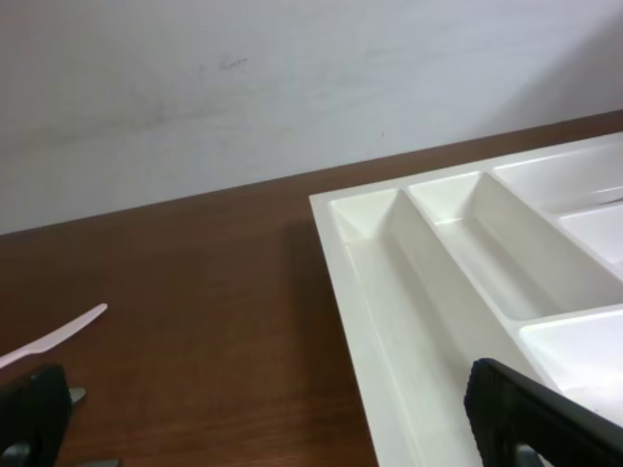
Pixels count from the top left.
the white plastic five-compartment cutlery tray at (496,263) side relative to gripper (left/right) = right
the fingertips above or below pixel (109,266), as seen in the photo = below
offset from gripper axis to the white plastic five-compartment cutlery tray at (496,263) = right by 19.5 cm and down by 11.1 cm
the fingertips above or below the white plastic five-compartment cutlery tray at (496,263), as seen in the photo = below
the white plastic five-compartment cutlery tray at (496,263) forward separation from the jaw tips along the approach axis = 24.5 cm
